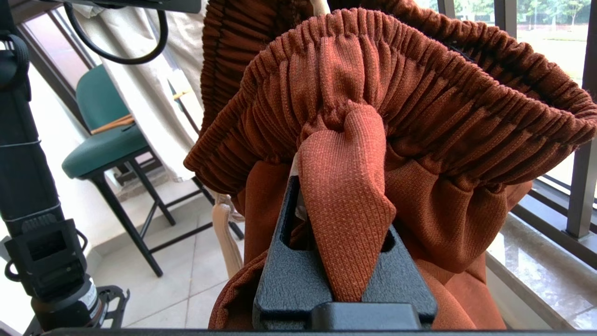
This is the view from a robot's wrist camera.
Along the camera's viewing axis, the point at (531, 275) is 19.7 in out.
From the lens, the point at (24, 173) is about 17.5 in away.
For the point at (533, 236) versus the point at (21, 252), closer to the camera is the point at (21, 252).
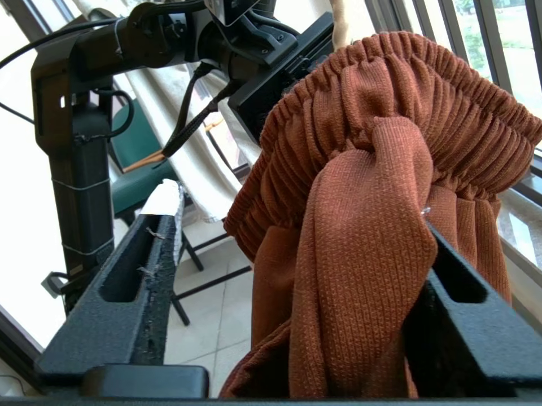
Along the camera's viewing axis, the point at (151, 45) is 13.7 in out.
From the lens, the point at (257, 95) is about 11.2 in away.
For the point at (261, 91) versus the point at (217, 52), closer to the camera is the point at (261, 91).
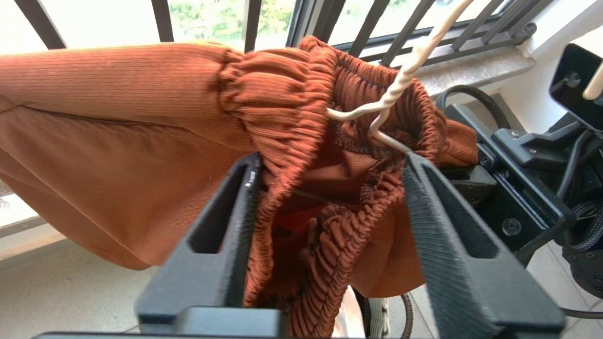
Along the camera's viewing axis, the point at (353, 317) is 20.8 in out.
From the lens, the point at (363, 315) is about 21.7 in away.
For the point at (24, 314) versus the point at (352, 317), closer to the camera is the point at (352, 317).
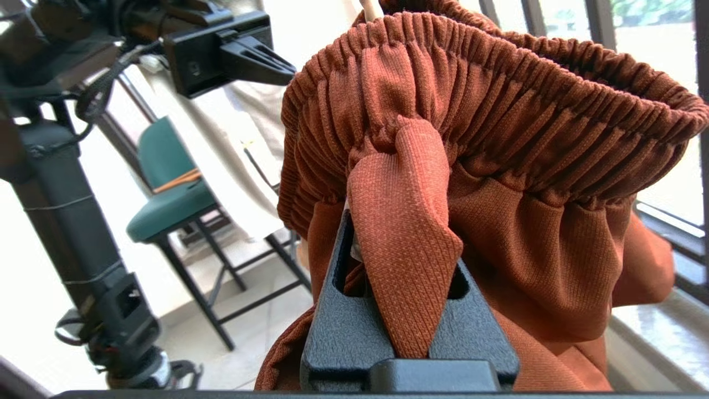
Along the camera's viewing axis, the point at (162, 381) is 22.1 in out.
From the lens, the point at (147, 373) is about 21.5 in away.
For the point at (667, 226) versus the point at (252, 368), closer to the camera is the point at (667, 226).
